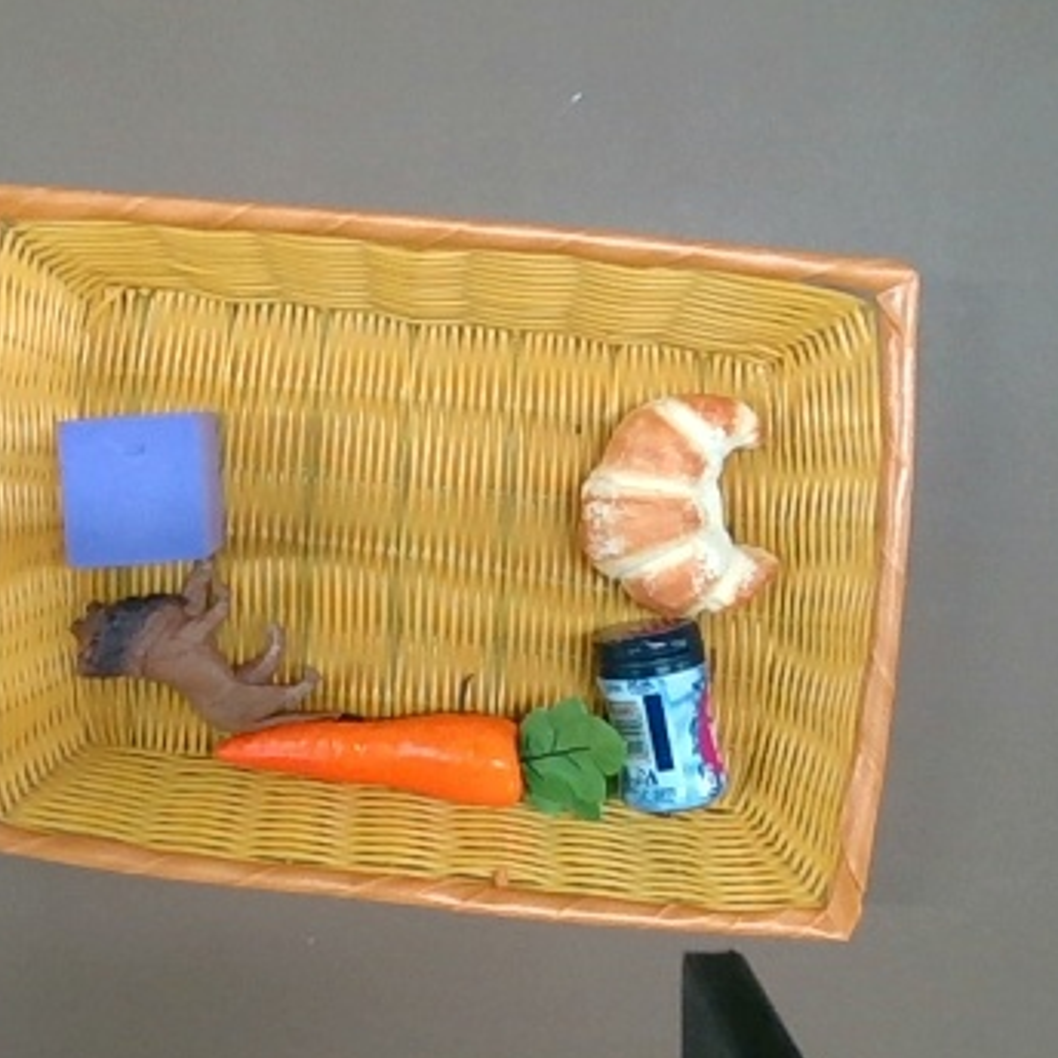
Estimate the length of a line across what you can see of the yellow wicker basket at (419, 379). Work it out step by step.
Physical size ≈ 28.5 cm
Opposite edges: (392, 899), (447, 222)
Apparent size = √((447 − 392)² + (899 − 222)²) = 679 px
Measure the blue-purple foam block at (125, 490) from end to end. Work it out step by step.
Physical size ≈ 6.6 cm
Opposite edges: (62, 495), (218, 484)
Apparent size = √((218 − 62)² + (495 − 484)²) = 156 px
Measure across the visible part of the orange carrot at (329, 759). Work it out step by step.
Physical size ≈ 13.9 cm
Opposite edges: (219, 759), (518, 759)
Apparent size = 518 − 219 = 299 px
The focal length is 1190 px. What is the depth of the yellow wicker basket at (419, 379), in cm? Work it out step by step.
Distance = focal length × physical size ÷ apparent size = 1190 × 28.5 ÷ 679 = 49.9 cm
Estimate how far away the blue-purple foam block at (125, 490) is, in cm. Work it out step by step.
Distance = focal length × physical size ÷ apparent size = 1190 × 6.6 ÷ 156 = 50.3 cm
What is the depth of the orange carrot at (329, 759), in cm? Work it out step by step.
Distance = focal length × physical size ÷ apparent size = 1190 × 13.9 ÷ 299 = 55.3 cm
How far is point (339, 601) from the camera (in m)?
0.560
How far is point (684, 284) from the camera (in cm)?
49.3
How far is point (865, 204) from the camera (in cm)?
53.2
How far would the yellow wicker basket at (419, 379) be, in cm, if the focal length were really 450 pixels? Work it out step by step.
Distance = focal length × physical size ÷ apparent size = 450 × 28.5 ÷ 679 = 18.9 cm
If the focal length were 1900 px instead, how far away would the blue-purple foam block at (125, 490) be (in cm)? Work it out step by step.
Distance = focal length × physical size ÷ apparent size = 1900 × 6.6 ÷ 156 = 80.4 cm
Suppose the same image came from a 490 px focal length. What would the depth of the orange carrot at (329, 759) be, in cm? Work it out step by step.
Distance = focal length × physical size ÷ apparent size = 490 × 13.9 ÷ 299 = 22.8 cm
